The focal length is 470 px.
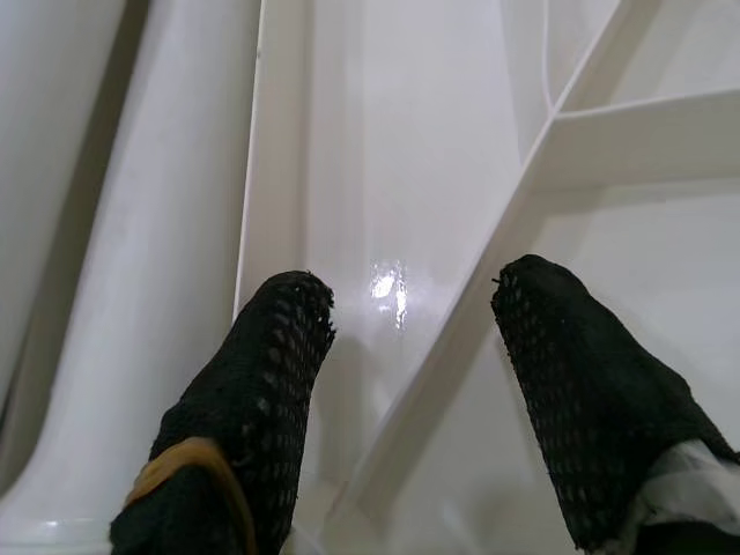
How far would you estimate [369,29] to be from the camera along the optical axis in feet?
0.549

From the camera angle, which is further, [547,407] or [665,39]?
[665,39]

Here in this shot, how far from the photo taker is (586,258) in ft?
0.389

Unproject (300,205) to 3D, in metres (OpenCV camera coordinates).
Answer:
(-0.023, -0.021, 0.150)

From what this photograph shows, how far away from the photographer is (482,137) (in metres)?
0.147

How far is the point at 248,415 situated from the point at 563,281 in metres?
0.056

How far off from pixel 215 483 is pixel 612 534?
5.1cm

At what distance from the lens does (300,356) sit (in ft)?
0.259

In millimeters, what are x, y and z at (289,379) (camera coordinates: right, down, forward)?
(-12, 17, 72)

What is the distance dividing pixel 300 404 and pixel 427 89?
117 millimetres

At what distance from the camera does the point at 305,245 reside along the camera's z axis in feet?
0.473

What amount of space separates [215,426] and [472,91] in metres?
0.129

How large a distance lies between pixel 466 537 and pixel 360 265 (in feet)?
0.247

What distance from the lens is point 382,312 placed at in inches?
5.00

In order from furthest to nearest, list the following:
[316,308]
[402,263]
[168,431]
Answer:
1. [402,263]
2. [316,308]
3. [168,431]

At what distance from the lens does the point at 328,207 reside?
0.148m

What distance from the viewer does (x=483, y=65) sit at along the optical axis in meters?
0.147

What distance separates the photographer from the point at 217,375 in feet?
0.210

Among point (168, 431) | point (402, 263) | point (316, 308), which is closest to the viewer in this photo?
point (168, 431)

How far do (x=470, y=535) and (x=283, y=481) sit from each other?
0.175ft

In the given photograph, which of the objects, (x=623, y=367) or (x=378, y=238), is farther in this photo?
(x=378, y=238)

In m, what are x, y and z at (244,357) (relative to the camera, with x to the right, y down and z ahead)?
(-0.018, 0.013, 0.067)
